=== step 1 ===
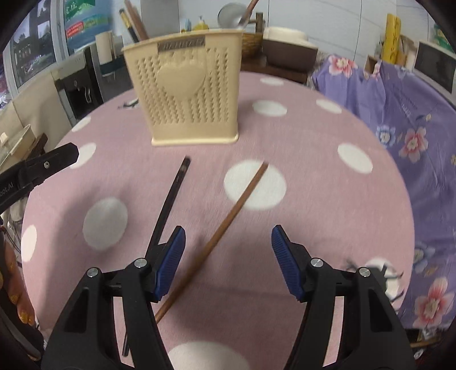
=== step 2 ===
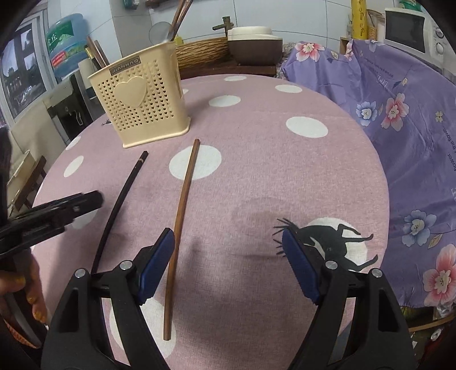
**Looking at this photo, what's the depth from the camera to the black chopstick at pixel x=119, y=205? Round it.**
0.19 meters

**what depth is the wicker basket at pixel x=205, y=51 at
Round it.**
0.64 meters

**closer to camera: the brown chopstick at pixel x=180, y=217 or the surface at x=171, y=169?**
The brown chopstick at pixel x=180, y=217

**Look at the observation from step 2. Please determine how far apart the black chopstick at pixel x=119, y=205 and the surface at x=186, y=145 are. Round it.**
0.13 meters

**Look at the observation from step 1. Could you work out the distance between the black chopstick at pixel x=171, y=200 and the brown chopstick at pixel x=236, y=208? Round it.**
0.07 meters

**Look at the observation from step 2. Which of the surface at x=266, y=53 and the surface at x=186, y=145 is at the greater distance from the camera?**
The surface at x=266, y=53

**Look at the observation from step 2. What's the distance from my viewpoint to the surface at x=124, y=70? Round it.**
0.18 meters

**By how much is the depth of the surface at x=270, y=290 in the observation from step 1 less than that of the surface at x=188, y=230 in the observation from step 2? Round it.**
0.03 meters

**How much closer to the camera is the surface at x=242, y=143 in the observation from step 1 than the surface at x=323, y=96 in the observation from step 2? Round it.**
0.09 meters

